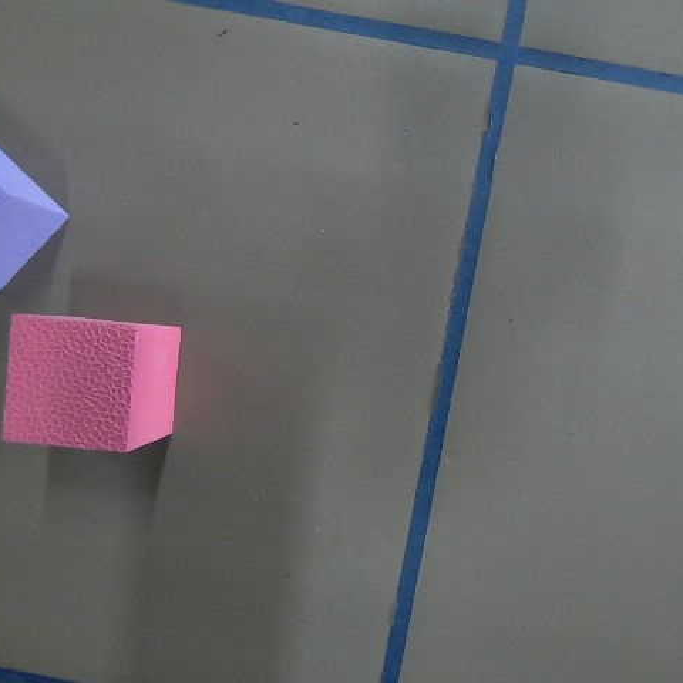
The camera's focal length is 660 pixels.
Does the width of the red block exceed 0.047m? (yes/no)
yes
